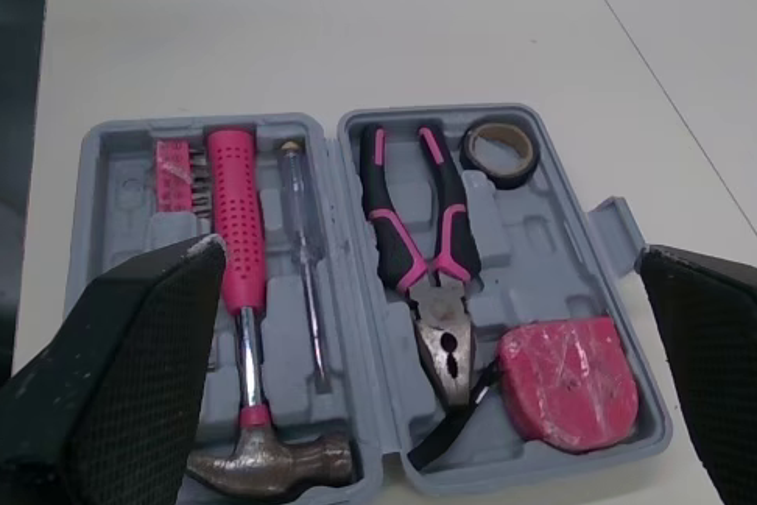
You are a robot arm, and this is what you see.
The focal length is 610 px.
Q: Measured side to side, is the tape roll larger than 20 mm? True or false?
A: true
Q: Could you estimate how far the case is from the camera (mm)?
A: 313 mm
Q: Order the tape roll and the hammer by distance to the camera: which is closest?
A: the hammer
